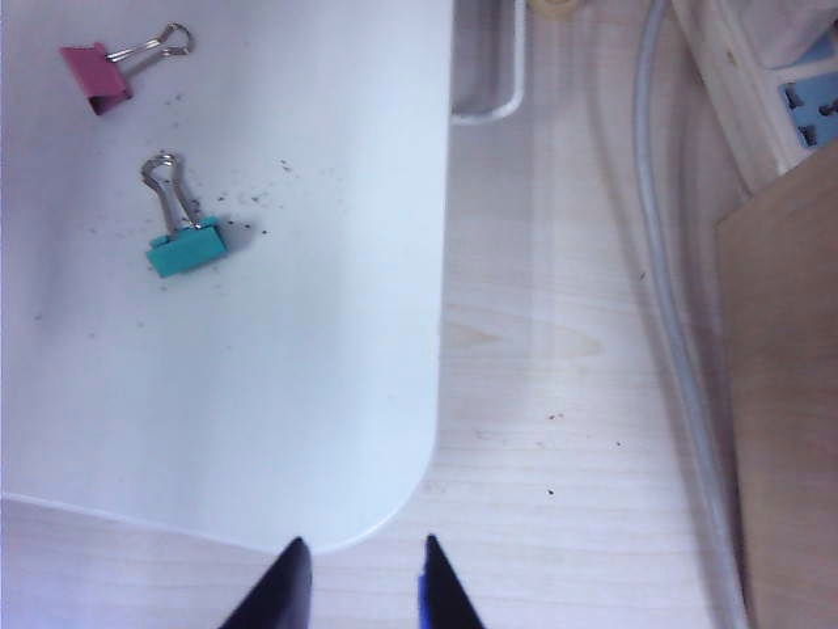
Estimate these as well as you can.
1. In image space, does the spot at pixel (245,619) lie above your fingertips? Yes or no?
no
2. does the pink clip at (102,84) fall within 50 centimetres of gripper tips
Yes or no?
yes
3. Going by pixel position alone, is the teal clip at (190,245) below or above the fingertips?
above
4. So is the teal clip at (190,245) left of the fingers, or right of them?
left
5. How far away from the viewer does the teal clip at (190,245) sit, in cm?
21.6 centimetres
